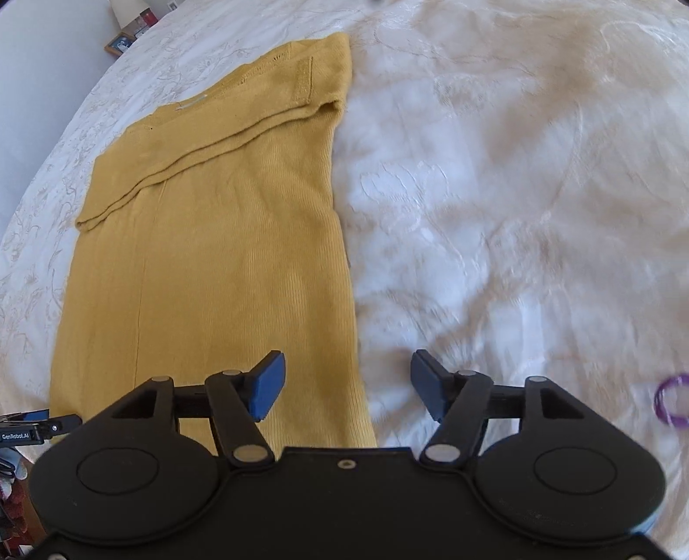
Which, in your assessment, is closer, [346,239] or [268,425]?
[268,425]

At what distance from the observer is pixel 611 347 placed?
11.5cm

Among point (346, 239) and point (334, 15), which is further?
point (334, 15)

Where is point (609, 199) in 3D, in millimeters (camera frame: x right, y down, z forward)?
(153, -48, 137)

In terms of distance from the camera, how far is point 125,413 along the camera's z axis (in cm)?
6.9

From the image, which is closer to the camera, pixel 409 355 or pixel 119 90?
pixel 409 355

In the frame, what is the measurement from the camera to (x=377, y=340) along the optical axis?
0.162 m

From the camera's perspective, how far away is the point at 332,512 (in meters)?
0.042

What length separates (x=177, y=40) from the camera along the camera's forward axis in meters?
0.580

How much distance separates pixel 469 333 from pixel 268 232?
0.148 m

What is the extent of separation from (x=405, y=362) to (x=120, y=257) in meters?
0.306

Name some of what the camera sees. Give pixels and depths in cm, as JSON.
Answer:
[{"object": "small white neck label", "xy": [192, 102], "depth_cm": 36.1}]

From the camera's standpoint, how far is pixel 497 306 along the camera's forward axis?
0.492 ft

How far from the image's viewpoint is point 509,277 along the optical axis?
15.4cm

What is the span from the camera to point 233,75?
0.348 meters

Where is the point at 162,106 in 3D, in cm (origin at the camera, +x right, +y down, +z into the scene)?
(-27.6, -26.4, 38.4)

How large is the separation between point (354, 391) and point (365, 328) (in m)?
0.033

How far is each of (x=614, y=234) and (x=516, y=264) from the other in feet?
0.210
